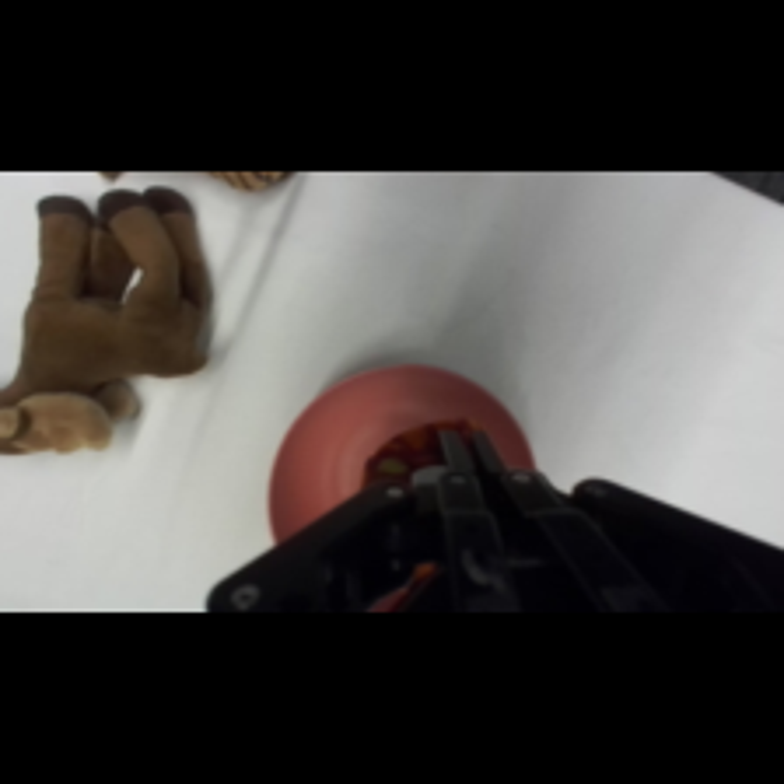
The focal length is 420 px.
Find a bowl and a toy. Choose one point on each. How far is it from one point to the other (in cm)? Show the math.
Bowl: at (334, 456), depth ≈ 31.4 cm
Toy: at (106, 323), depth ≈ 25.9 cm
Difference across the image ≈ 15.9 cm
Depth difference = 31.4 - 25.9 = 5.5 cm
Total distance = √(difference across the image² + depth difference²) = √(15.9² + 5.5²) = 16.8 cm
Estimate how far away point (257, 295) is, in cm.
31.0
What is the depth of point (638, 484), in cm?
33.7
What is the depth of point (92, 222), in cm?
28.6
